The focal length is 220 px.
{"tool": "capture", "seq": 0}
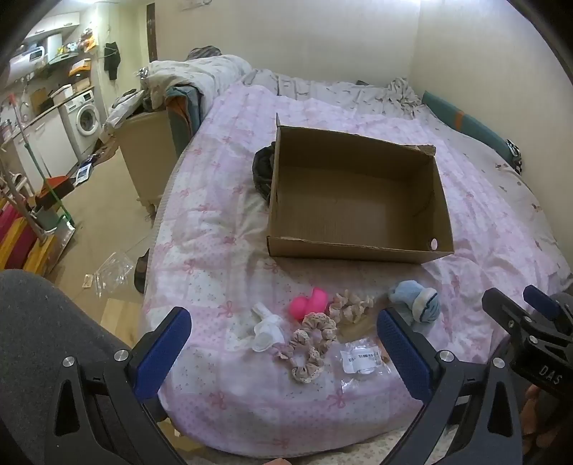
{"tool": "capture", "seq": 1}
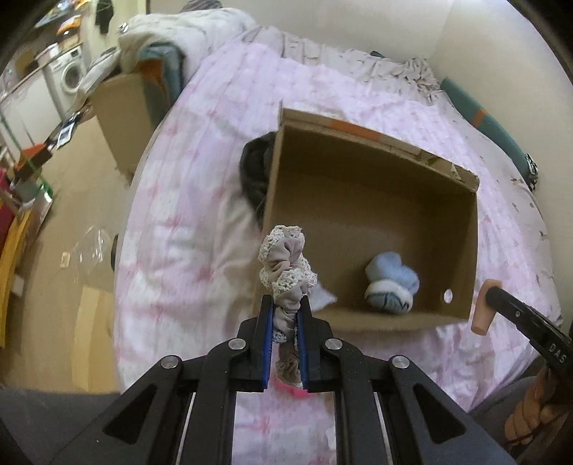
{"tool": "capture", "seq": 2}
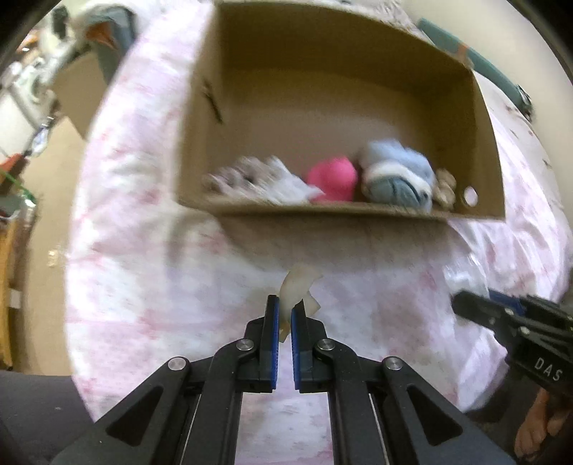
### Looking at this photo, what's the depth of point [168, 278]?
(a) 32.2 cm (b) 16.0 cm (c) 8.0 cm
b

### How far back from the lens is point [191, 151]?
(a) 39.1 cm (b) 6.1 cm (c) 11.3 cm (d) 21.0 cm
c

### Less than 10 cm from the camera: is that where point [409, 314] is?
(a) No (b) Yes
a

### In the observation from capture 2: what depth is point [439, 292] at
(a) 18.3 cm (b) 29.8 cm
a

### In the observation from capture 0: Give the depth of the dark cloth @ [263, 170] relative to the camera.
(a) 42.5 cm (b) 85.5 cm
a

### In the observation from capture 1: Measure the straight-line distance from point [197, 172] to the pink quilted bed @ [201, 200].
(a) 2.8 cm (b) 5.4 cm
b

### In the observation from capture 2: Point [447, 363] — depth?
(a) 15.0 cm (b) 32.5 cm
a

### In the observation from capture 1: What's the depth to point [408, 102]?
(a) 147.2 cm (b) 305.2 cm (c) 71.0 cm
c

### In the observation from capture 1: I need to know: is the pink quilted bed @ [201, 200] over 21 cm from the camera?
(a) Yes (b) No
a

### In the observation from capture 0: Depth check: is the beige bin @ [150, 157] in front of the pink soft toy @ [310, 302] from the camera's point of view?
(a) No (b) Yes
a

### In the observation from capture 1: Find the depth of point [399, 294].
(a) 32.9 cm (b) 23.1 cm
b

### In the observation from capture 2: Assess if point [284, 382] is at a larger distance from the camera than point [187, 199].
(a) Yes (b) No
a

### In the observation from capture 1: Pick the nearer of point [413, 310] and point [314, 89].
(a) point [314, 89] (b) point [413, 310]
b

